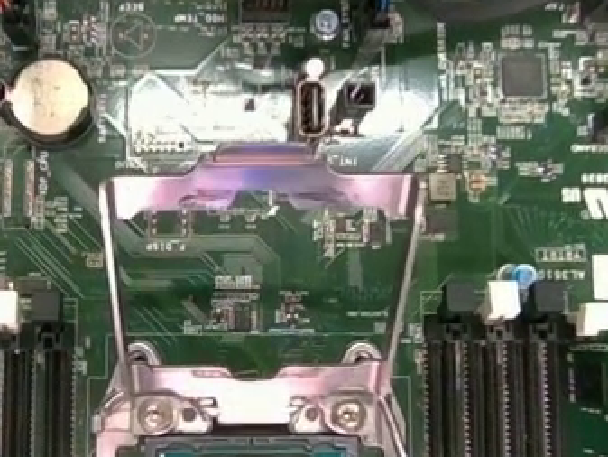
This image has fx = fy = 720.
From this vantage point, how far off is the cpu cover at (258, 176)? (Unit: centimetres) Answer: 18.2 cm.
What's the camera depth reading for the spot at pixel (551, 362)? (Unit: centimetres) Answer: 18.1 cm.
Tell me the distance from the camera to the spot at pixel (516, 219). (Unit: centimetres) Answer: 19.2 cm.
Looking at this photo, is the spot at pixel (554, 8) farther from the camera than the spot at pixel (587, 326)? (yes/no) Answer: Yes.
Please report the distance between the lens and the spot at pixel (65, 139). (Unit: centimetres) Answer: 17.7 cm.
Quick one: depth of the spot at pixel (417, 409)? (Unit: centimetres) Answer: 17.9 cm.
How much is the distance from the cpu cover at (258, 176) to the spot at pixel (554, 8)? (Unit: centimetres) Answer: 9.2 cm.
